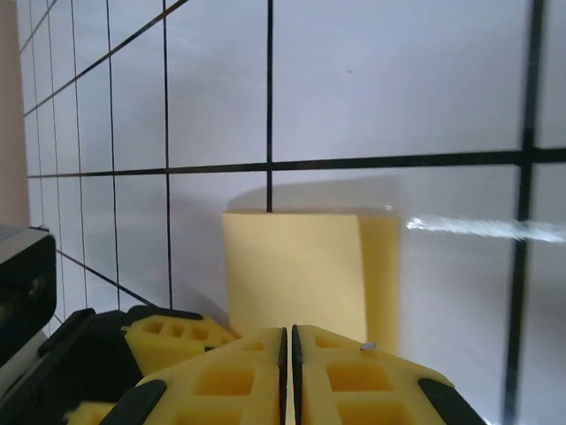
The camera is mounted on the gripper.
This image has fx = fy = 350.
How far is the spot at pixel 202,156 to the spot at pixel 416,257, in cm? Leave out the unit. 13.3
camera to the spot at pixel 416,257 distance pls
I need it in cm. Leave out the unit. 11.4
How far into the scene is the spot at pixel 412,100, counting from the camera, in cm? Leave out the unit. 11.2
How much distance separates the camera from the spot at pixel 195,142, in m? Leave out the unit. 0.205
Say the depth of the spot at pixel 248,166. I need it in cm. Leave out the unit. 17.2
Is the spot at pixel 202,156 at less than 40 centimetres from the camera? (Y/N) Y
